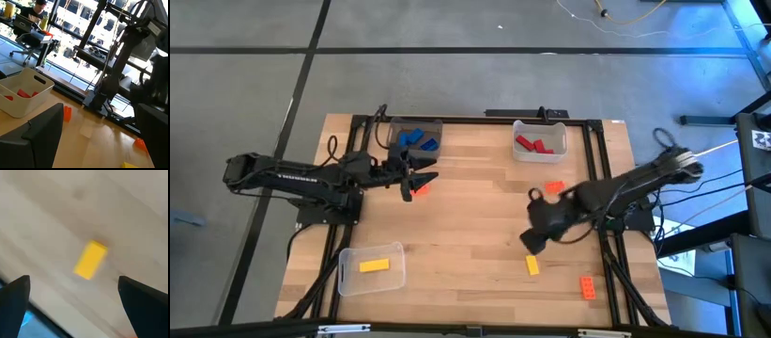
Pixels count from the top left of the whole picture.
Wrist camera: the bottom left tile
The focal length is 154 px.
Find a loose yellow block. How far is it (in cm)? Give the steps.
Location: (90, 259)
Edges: (81, 276), (100, 242)
Size in pixels = sqrt((100 - 81)^2 + (276 - 242)^2) = 39 px
Physical size ≈ 6.5 cm
Distance from the camera = focal length * physical size / size in pixels = 154 * 6.5 / 39 = 25.7 cm
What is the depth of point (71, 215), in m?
0.246
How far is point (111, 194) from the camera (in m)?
0.214
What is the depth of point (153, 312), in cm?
7.1
